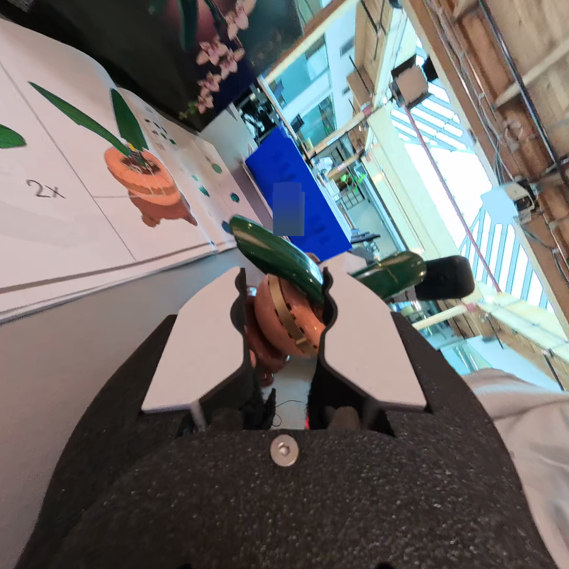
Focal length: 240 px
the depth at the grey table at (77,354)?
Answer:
I'd estimate 10.3 cm.
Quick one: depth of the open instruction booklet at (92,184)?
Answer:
Somewhere near 15.0 cm.
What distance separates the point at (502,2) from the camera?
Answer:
It's roughly 275.6 cm from the lens.
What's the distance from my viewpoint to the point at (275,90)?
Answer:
Depth: 429.2 cm.
